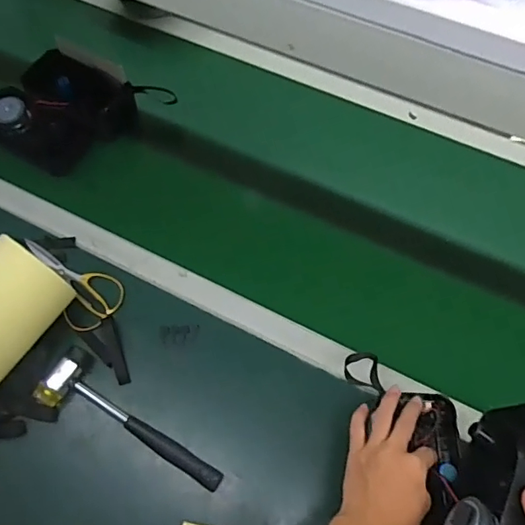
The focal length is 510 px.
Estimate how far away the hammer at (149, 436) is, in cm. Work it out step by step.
Edges: (41, 380), (223, 475)
Actual size across the line of sight ≈ 25.5 cm
Size in pixels = √((223 − 41)² + (475 − 380)²) = 205 px
Distance from the camera = focal length × actual size ÷ size in pixels = 510 × 25.5 ÷ 205 = 63.4 cm
